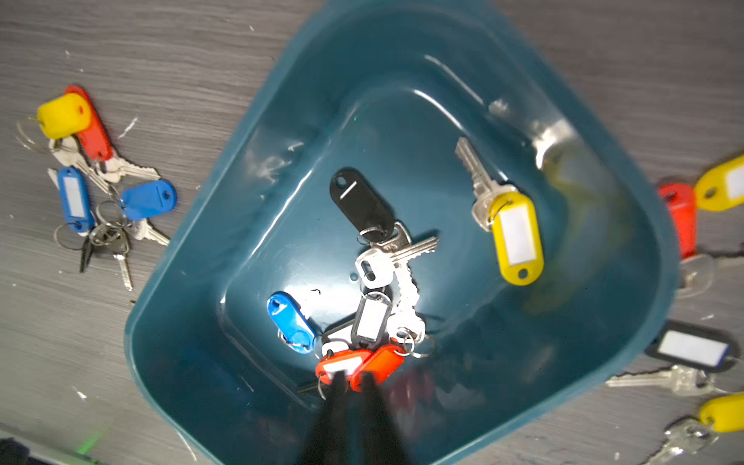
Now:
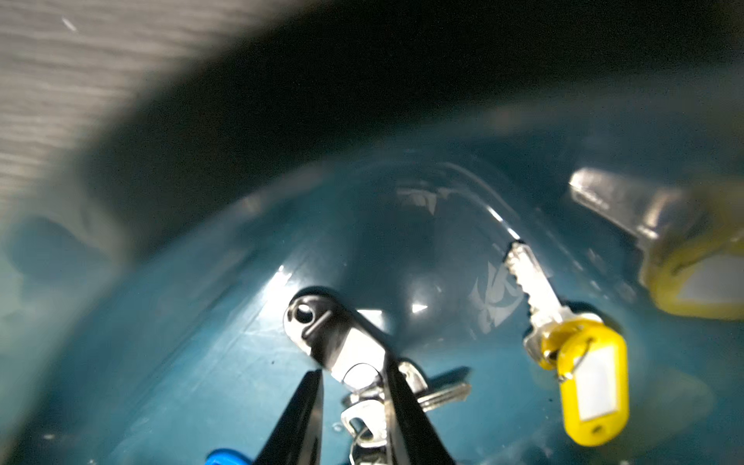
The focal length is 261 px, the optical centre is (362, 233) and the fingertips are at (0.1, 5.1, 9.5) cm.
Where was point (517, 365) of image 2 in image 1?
[470, 230]
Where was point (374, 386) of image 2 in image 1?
[380, 240]
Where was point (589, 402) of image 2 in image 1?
[515, 250]
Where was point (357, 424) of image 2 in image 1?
[365, 267]
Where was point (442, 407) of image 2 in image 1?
[420, 256]
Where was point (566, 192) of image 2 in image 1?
[484, 110]
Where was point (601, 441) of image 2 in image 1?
[525, 283]
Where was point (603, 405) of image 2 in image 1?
[525, 255]
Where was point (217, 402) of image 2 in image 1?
[283, 251]
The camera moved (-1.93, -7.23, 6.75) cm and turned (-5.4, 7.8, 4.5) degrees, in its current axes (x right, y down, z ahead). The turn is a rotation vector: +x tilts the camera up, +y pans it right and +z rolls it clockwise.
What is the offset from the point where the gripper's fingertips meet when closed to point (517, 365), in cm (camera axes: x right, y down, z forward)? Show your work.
In image 1: (470, 230)
Lens distortion: small
Corrected for the turn = (470, 230) rotated by (5.4, -7.8, -4.5) degrees = (429, 199)
Parallax in y = 199 - 365 = -166 px
Pixels from centre = 199 - 233 = -34 px
Depth = (focal length * move down - pixels from centre * move ahead) / parallax = (261 * (-7.23) - (-34) * 6.75) / (-166) = (-1887.03 - (-229.5)) / (-166) = -1657.53 / (-166) = 10.0 cm
Right of the camera: about 6.0 cm
Down from the camera: about 4.7 cm
Offset = (right, down, depth) - fingertips = (6.0, 4.7, 10.0) - (0.1, 5.1, 9.5) = (5.9, -0.4, 0.5) cm
Would the fingertips close on that exact spot? no
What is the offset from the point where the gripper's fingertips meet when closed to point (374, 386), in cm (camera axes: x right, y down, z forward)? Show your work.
In image 1: (380, 240)
Lens distortion: small
Corrected for the turn = (380, 240) rotated by (5.4, -7.8, -4.5) degrees = (344, 215)
Parallax in y = 215 - 386 = -171 px
Pixels from centre = 215 - 233 = -18 px
Depth = (focal length * move down - pixels from centre * move ahead) / parallax = (261 * (-7.23) - (-18) * 6.75) / (-171) = (-1887.03 - (-121.5)) / (-171) = -1765.53 / (-171) = 10.3 cm
Right of the camera: about 0.5 cm
Down from the camera: about 5.6 cm
Offset = (right, down, depth) - fingertips = (0.5, 5.6, 10.3) - (0.1, 5.1, 9.5) = (0.4, 0.5, 0.8) cm
Would the fingertips close on that exact spot? maybe
